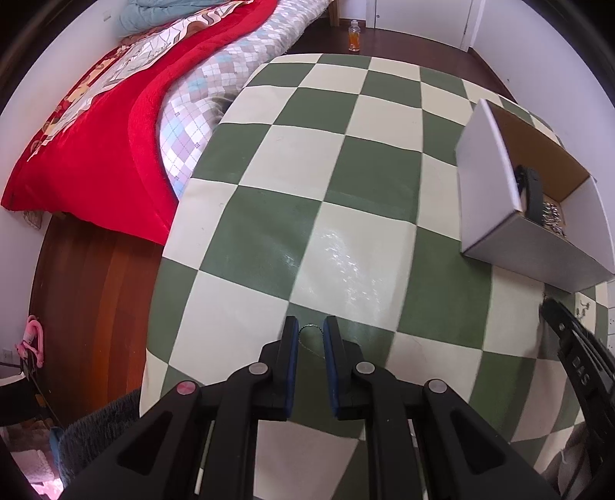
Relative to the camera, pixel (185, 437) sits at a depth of 1.7in.
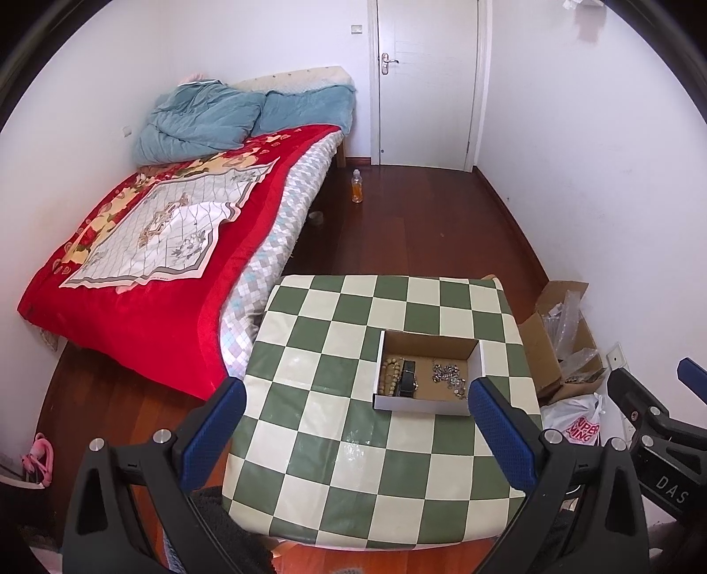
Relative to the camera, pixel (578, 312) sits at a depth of 31.4in.
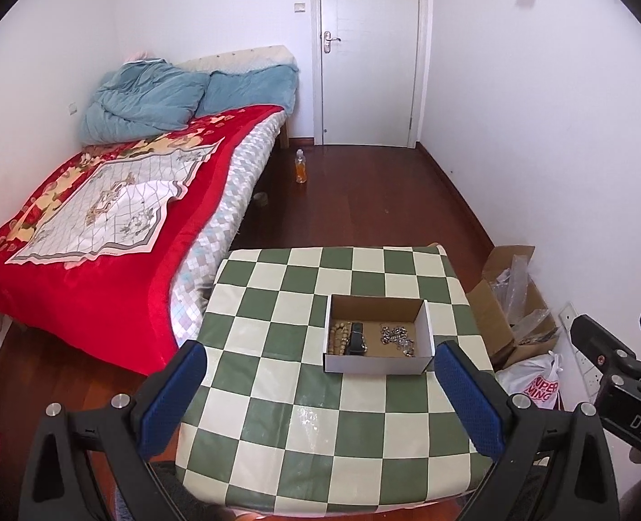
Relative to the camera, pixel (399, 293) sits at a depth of 22.5in.
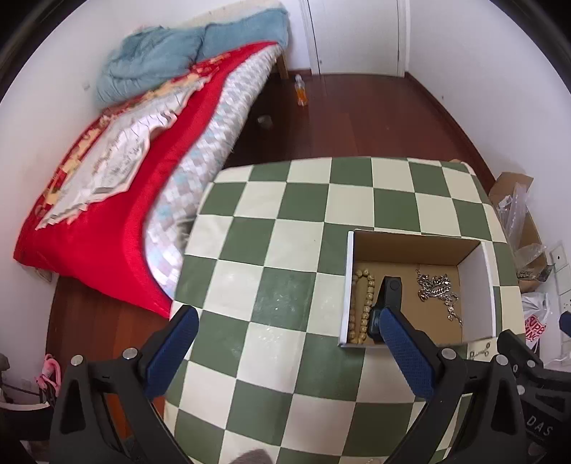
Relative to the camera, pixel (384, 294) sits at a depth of 8.2in.
